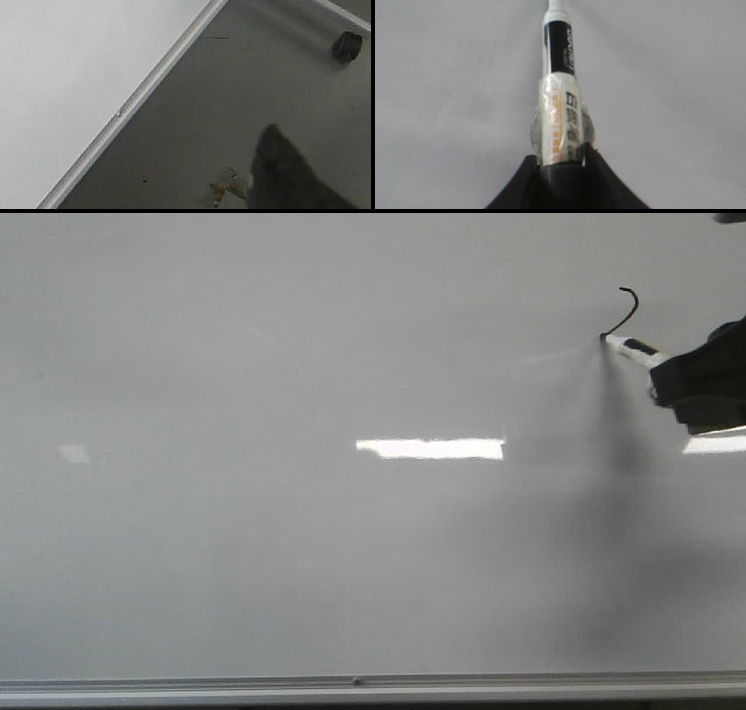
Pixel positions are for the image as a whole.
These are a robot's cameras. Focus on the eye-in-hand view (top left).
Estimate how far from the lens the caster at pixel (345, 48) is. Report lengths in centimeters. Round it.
125 cm
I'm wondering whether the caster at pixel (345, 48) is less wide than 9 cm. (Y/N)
Y
